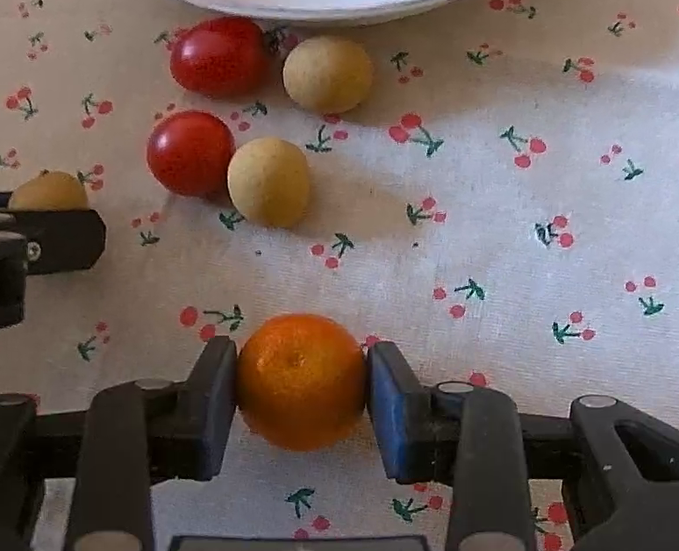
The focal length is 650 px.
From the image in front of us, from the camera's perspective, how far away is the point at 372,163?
215 millimetres

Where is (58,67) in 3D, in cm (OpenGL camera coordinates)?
(-12.0, 8.7, -25.0)

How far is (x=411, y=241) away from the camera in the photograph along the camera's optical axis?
0.664 ft

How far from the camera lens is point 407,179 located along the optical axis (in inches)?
8.30

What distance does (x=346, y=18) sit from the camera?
0.20 metres

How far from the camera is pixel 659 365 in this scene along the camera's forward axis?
176mm

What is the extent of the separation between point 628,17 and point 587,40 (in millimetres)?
25

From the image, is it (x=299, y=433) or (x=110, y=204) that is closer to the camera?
(x=299, y=433)

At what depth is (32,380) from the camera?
0.639 feet

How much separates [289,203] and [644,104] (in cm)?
13.2

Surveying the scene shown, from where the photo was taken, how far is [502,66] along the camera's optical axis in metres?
0.22

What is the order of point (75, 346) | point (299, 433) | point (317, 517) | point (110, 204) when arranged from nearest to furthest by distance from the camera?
point (299, 433) → point (317, 517) → point (75, 346) → point (110, 204)

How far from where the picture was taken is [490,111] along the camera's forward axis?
0.710 feet

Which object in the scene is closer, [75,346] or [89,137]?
[75,346]

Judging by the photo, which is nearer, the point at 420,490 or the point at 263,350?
the point at 263,350

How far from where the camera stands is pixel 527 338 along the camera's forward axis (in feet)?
0.61

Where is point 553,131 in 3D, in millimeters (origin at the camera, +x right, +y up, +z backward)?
(73, 48, -211)

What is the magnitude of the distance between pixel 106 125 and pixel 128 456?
0.19 metres

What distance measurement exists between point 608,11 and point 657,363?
142 mm

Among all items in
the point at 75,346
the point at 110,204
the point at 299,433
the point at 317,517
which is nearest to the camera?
the point at 299,433

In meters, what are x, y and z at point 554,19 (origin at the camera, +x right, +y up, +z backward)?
(0.086, 0.097, -0.232)

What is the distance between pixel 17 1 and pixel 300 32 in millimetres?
150

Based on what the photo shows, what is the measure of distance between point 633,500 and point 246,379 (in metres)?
0.09
